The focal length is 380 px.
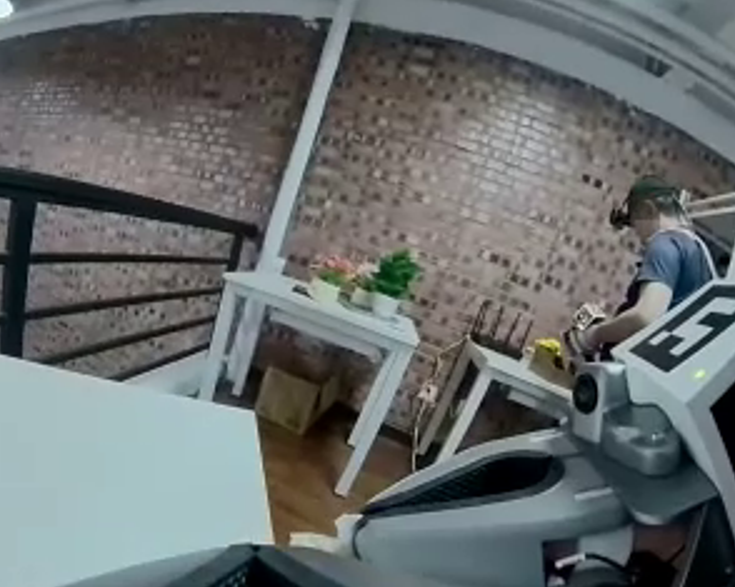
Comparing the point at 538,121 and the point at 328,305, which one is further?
the point at 538,121

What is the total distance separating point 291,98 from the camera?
2273 mm

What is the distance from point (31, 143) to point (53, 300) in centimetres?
146.5

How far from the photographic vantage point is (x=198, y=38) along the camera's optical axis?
2.30 meters

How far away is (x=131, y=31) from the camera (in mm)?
2333

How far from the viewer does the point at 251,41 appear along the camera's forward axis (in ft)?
7.46

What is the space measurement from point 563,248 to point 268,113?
190.3cm

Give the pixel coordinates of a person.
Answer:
(671, 273)

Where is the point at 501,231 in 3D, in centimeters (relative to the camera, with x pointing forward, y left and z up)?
(222.8, -75.8, 36.0)

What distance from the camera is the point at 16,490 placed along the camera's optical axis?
0.16 m

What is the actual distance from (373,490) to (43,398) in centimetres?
174.0

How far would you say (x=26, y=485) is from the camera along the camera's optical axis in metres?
0.17

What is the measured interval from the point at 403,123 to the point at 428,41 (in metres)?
0.56

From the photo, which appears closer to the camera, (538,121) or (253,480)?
(253,480)

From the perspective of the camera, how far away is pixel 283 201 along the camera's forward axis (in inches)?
85.37

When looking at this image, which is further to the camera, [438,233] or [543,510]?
[438,233]

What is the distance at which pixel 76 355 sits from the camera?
1.03m

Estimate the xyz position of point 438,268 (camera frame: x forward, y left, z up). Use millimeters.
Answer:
(2264, -408, 146)
